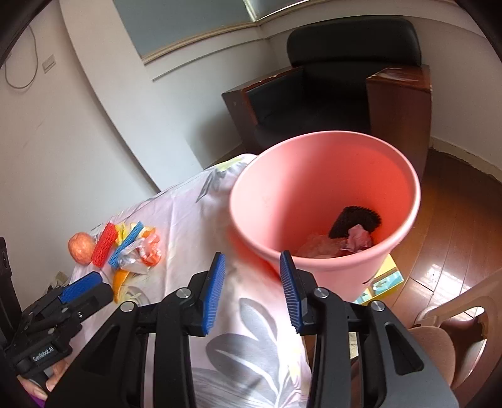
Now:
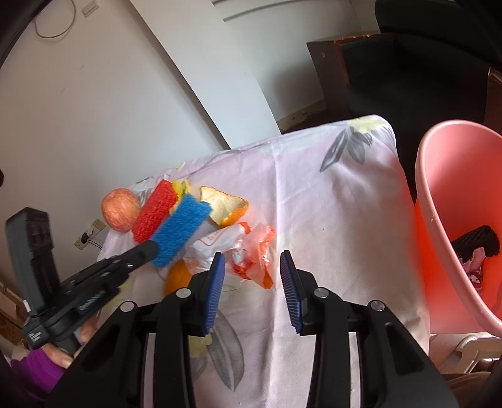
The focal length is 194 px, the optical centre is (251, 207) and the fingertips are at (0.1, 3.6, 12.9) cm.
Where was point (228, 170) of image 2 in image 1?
[147, 212]
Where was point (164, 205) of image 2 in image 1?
[110, 239]
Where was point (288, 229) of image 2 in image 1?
[175, 239]
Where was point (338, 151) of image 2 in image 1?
[207, 187]
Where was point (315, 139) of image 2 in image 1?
[194, 182]
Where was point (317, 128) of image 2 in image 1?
[196, 175]
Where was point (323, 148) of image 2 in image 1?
[199, 187]
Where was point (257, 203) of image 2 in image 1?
[161, 228]
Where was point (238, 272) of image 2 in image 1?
[145, 262]
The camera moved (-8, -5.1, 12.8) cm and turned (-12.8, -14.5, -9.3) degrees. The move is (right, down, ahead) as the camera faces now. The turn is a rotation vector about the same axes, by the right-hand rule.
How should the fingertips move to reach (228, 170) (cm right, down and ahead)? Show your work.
Same point in image 1: (147, 212)
Lens distortion: too large to triangulate
Estimated depth ≈ 26.6 cm
Right of the camera = (x − centre x) × depth / focal length = (228 − 251) × 26.6 / 194 = -3.2 cm
Down from the camera = (y − centre y) × depth / focal length = (170 − 207) × 26.6 / 194 = -5.1 cm
From the fingertips = (right, down, depth) − fingertips = (-3.2, -5.1, 26.6) − (0.1, 3.6, 12.9) = (-3.3, -8.7, 13.7) cm
If I closed now, would that point be between the fingertips? no
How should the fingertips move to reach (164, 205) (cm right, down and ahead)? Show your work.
Same point in image 1: (110, 239)
Lens distortion: too large to triangulate
Estimated depth ≈ 23.2 cm
Right of the camera ≈ -11.2 cm
Down from the camera ≈ -0.2 cm
From the fingertips = (right, down, depth) − fingertips = (-11.2, -0.2, 23.2) − (0.1, 3.6, 12.9) = (-11.3, -3.8, 10.3) cm
If I closed now, would that point be between the fingertips? no
